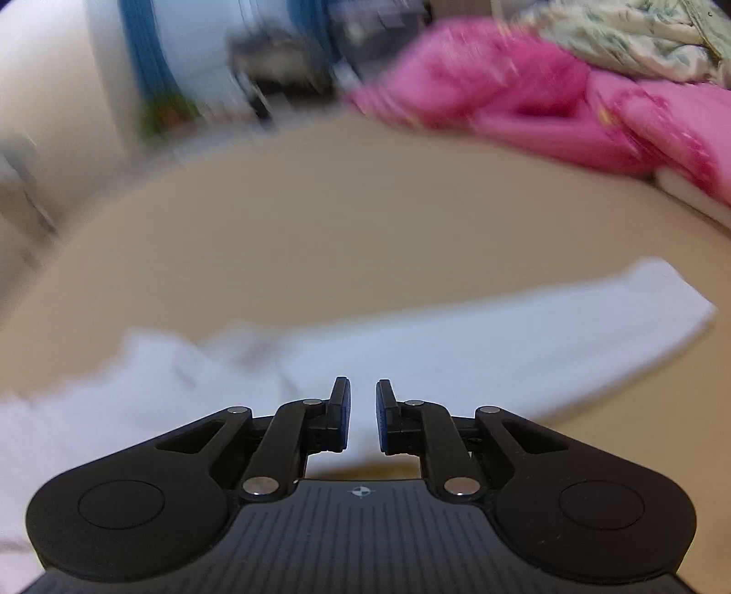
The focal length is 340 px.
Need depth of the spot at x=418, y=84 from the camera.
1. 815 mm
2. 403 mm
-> 1
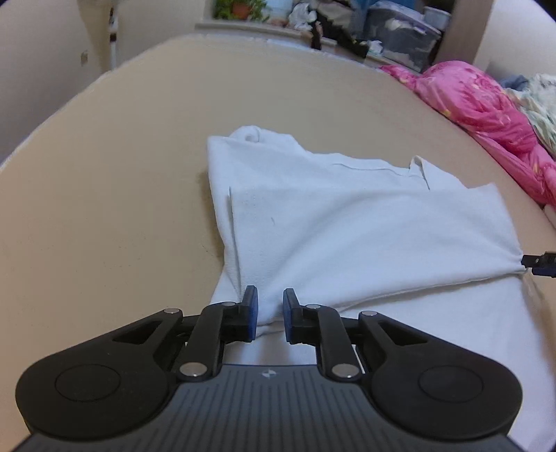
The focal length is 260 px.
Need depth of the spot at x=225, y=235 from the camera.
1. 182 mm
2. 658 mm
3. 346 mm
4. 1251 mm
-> 1
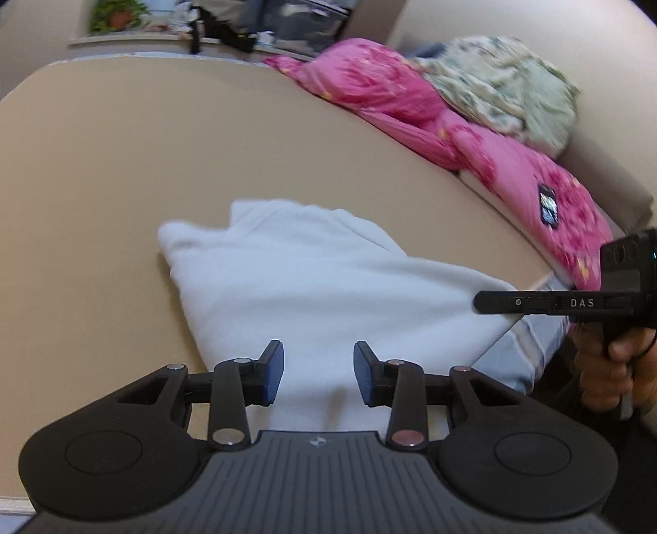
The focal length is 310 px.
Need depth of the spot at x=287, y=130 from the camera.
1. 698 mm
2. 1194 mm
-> 1
